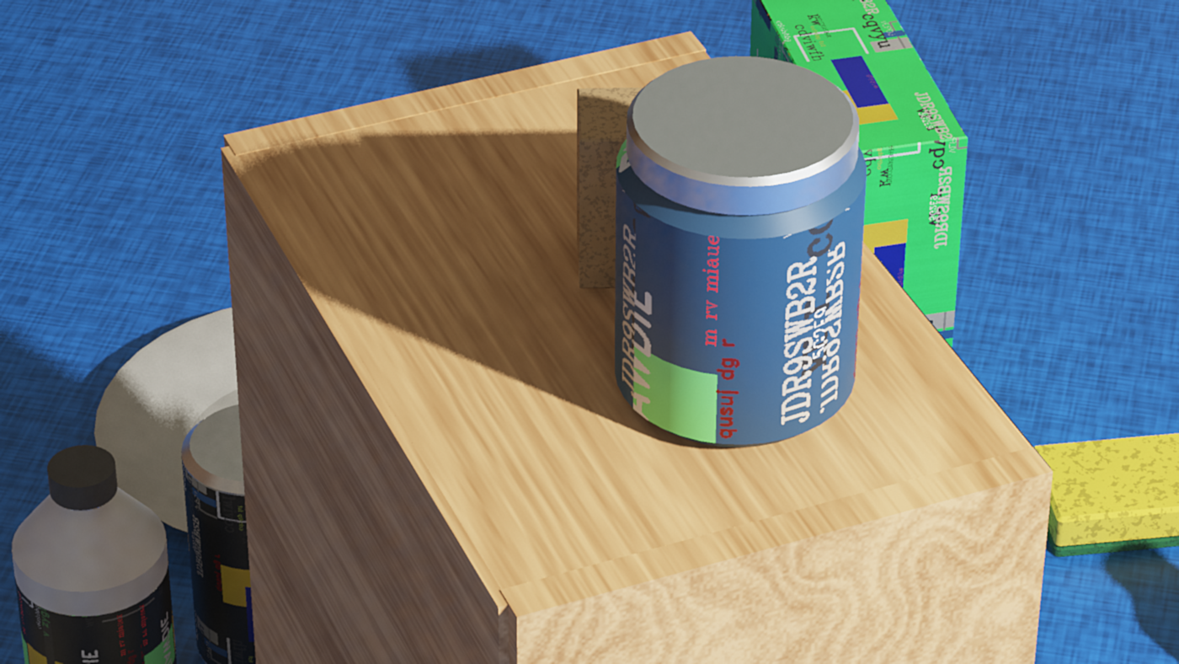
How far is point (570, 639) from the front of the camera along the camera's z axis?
1.188 m

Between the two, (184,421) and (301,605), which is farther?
(184,421)

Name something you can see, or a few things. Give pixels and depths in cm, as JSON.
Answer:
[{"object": "bottle", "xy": [93, 570], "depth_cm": 164.3}]

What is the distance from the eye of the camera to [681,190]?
1185 millimetres

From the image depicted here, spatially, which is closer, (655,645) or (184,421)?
(655,645)

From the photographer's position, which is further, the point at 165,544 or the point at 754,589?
the point at 165,544

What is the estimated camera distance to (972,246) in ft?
6.648

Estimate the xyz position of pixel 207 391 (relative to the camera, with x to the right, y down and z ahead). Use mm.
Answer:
(-196, 30, 1911)

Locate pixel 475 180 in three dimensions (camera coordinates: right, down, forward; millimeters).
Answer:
(-42, -56, 1369)

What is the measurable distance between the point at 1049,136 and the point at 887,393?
87.2 centimetres

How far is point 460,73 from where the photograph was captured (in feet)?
7.102

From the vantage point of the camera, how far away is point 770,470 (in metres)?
1.233

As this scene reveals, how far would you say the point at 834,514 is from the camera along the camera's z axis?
1.214m

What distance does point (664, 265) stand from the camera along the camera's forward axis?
120.2 cm

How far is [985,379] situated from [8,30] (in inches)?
25.36

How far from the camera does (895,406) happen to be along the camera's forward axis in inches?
49.64

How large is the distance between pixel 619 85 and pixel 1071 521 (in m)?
0.479

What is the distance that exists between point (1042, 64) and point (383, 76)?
15.13 inches
